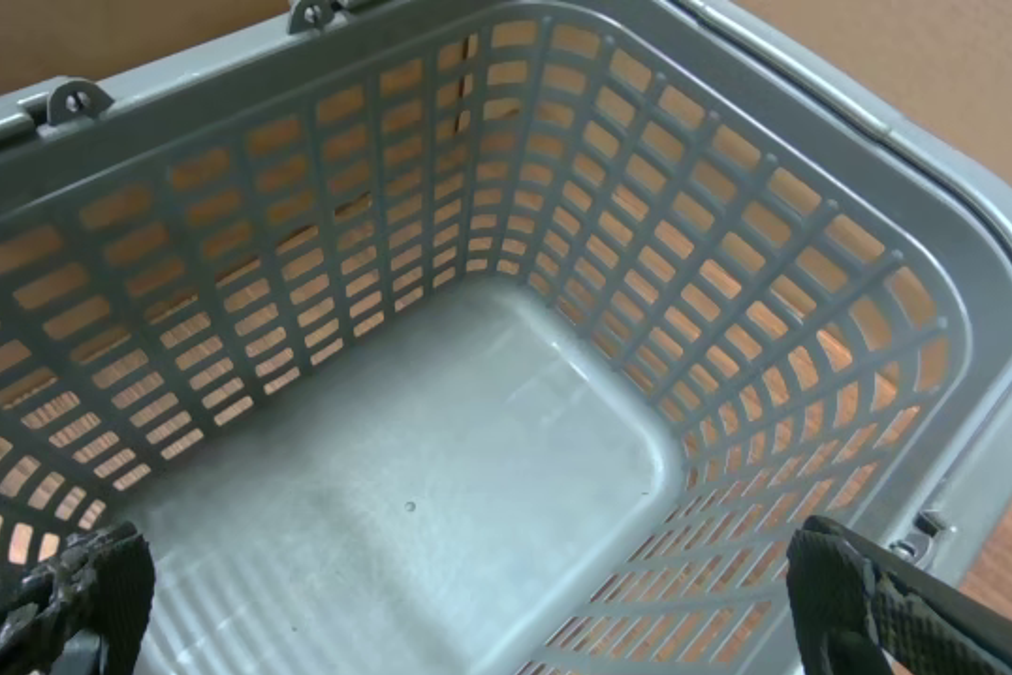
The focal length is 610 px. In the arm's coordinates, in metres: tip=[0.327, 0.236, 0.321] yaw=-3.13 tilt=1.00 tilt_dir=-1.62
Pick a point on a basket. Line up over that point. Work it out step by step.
Basket: pixel (490, 298)
Going straight down, the gripper lands at: (414, 661)
Offset right in the picture ≈ 0.044 m
Offset up in the picture ≈ 0.252 m
Picture right, in the arm's axes = (cos(yaw), sin(yaw)) = (cos(-3.13), sin(-3.13)) = (-1.000, -0.012)
Picture up, in the arm's axes = (-sin(yaw), cos(yaw)) = (0.012, -1.000)
Move = offset right × picture right + offset up × picture up = 0.044 × (-1.000, -0.012) + 0.252 × (0.012, -1.000) = (-0.041, -0.253) m
Target = tip + move = (0.327, 0.236) + (-0.041, -0.253) = (0.286, -0.017) m
Length of the move = √((-0.041)² + (-0.253)²) = 0.256 m
Lined up to begin with (within 0.02 m)? 0.256 ≥ 0.02, so no
